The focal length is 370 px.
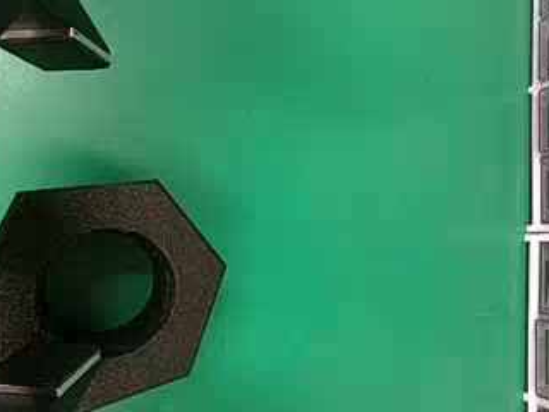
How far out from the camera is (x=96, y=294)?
21.8 cm

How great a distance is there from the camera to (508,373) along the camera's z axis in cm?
34.6

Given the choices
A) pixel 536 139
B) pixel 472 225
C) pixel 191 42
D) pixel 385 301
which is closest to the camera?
pixel 191 42

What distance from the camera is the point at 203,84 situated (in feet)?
0.827

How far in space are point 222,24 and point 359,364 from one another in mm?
268

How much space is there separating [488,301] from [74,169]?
36.2 centimetres

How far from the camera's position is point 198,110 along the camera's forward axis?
24.9cm

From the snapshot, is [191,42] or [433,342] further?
[433,342]

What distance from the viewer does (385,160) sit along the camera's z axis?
30.8cm

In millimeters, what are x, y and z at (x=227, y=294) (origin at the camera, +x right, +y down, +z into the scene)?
(-30, 58, 242)

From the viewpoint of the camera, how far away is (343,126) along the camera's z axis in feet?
0.967

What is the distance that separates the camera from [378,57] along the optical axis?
1.041 ft

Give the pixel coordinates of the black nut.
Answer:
(193, 278)

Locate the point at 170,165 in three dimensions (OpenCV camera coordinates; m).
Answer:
(-0.065, -0.025, 0.238)

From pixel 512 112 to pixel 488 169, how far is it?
81mm

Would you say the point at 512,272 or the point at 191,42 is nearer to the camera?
the point at 191,42

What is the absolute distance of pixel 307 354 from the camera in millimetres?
260

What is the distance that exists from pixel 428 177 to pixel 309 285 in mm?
152
